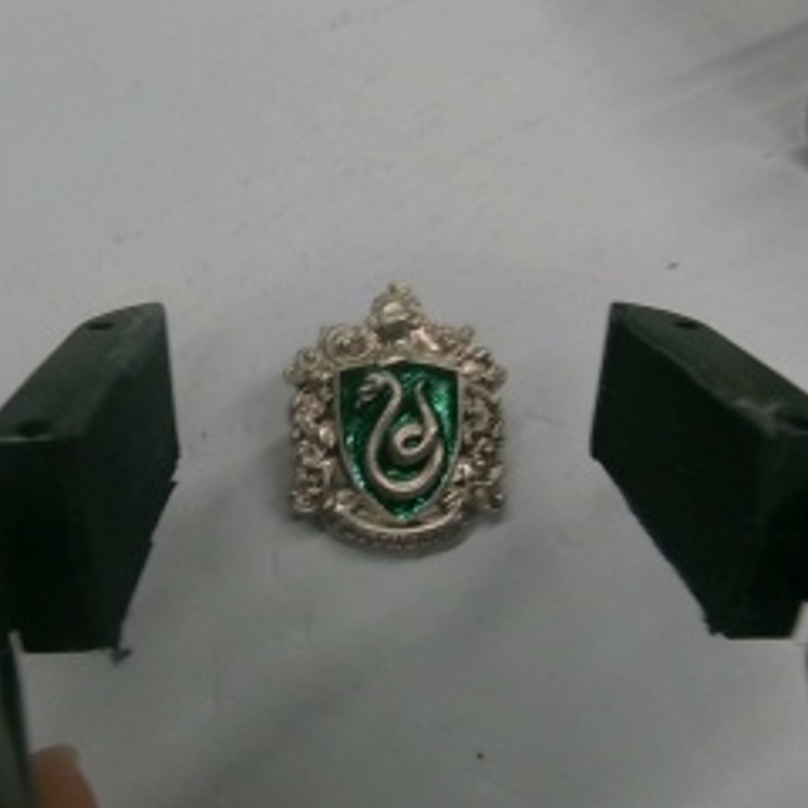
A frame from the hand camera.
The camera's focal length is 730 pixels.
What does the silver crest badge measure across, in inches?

1.2 inches

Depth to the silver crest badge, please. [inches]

4.1 inches

